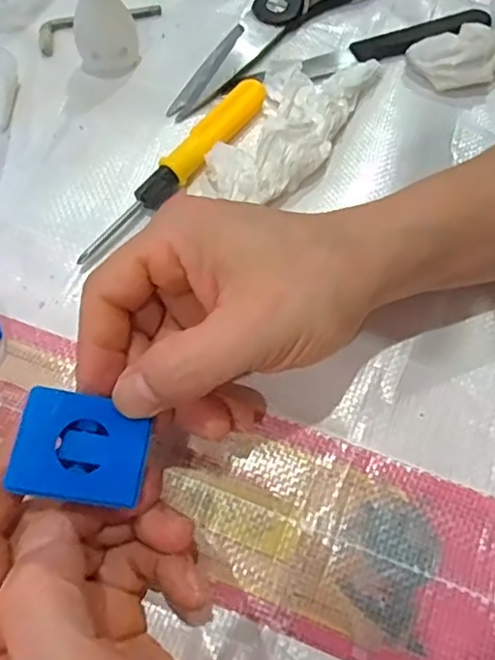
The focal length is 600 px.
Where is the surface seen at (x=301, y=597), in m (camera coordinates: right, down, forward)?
(0.021, 0.100, 0.251)

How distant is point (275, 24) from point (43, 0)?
6.19 inches

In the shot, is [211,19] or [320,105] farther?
[211,19]

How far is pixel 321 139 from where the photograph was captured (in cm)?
30.8

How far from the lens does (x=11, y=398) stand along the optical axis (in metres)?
0.273

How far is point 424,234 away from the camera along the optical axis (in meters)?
0.233

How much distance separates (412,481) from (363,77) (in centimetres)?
21.7

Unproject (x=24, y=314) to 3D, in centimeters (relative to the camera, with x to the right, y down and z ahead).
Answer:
(-10.6, -0.9, 29.0)

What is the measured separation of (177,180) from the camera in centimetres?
30.7

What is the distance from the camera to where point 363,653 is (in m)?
0.245

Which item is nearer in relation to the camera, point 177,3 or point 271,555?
point 271,555

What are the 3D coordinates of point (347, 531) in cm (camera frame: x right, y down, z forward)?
(4.0, 7.8, 25.6)

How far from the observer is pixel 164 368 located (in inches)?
8.16

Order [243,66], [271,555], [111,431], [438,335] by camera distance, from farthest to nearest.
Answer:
[243,66], [438,335], [271,555], [111,431]

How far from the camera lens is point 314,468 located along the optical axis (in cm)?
26.6

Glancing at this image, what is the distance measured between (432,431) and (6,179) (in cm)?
25.0

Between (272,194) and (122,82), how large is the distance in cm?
12.7

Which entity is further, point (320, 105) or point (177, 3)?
point (177, 3)

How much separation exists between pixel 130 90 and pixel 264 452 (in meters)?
0.221

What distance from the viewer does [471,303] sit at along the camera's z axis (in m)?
0.293

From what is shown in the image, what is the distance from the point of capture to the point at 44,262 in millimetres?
300

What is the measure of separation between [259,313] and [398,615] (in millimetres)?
131

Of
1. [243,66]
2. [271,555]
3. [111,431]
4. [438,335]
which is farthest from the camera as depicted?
[243,66]
